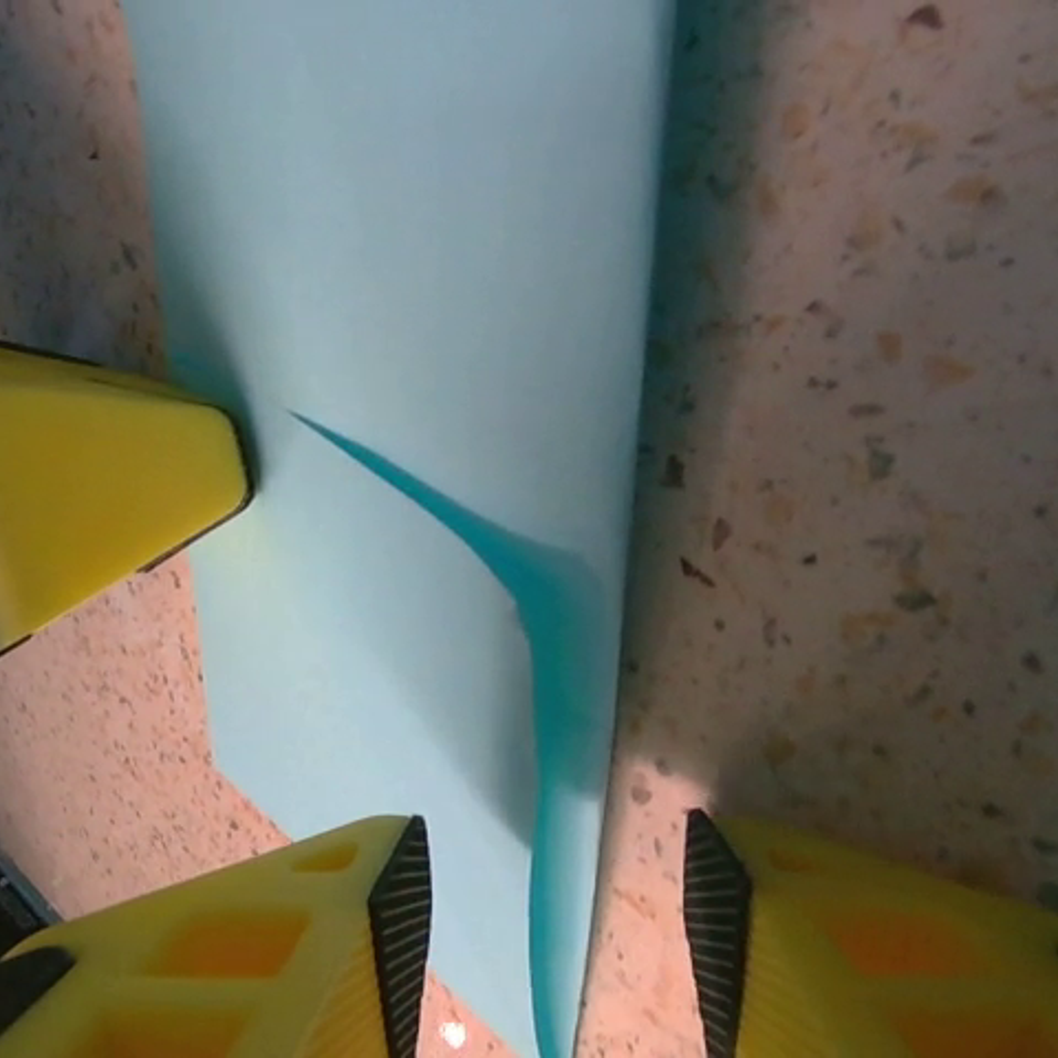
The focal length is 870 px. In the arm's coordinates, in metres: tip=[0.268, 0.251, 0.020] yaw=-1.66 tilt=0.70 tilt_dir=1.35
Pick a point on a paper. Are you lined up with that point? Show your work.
Paper: pixel (402, 188)
Going straight down, the gripper lands at: (627, 799)
Offset right in the image ≈ -0.028 m
Offset up in the image ≈ 0.068 m
Image right, in the arm's axes = (cos(yaw), sin(yaw)) = (cos(-1.66), sin(-1.66)) = (-0.089, -0.996)
Image up, in the arm's axes = (-sin(yaw), cos(yaw)) = (0.996, -0.089)
Move = offset right × image right + offset up × image up = -0.028 × (-0.089, -0.996) + 0.068 × (0.996, -0.089) = (0.070, 0.022) m
New position = tip + move = (0.268, 0.251) + (0.070, 0.022) = (0.338, 0.273) m
Length of the move = √(0.070² + 0.022²) = 0.073 m
Lined up (within 0.02 m)? 0.073 ≥ 0.02, so no
